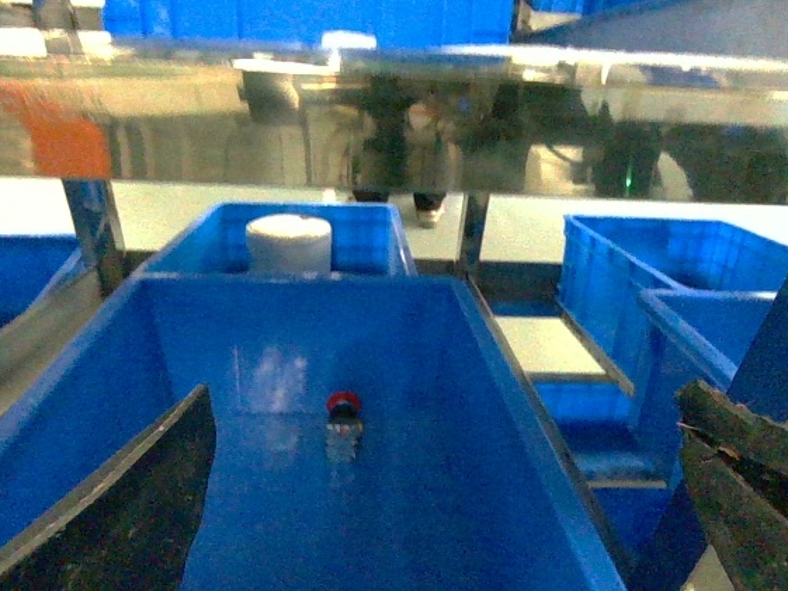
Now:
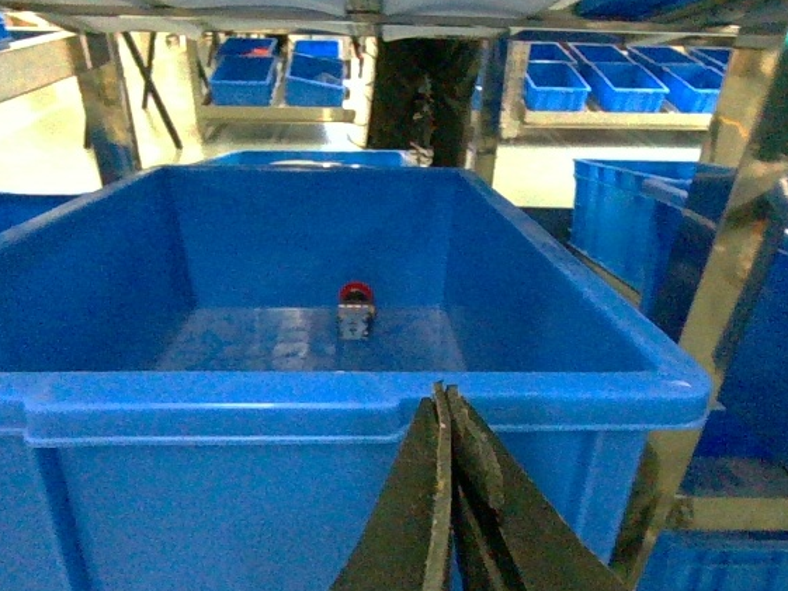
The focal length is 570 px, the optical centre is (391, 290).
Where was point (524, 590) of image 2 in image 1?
on the gripper
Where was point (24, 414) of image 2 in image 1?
out of view
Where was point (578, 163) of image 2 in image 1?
[568, 223]
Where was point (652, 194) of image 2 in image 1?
[647, 312]
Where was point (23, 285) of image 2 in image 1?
out of view
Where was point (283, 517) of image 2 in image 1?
out of view
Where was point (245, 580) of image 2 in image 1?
out of view
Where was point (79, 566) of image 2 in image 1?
out of view
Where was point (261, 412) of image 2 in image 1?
out of view
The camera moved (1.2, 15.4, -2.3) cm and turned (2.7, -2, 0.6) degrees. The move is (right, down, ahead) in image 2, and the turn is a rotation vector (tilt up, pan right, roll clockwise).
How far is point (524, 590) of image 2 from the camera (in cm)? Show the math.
Match in image 1: it moves with the camera, so can't triangulate
Depth by eye ≈ 6.1 cm
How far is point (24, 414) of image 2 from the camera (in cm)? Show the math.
Match in image 1: out of view, so can't triangulate
Depth by eye ≈ 18.1 cm
